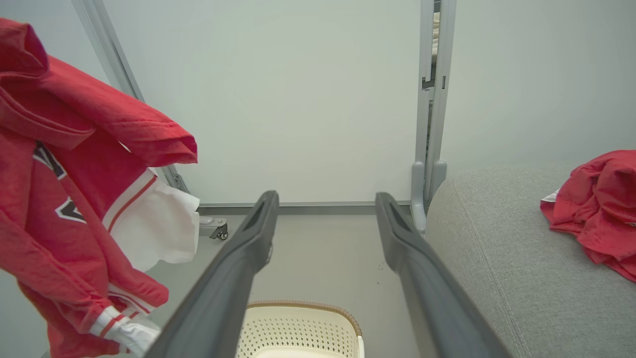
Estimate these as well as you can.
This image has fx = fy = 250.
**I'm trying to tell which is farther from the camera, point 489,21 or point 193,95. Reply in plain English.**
The more distant is point 193,95.

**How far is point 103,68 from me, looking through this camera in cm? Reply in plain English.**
75.4 centimeters or so.

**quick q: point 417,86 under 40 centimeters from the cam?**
No.

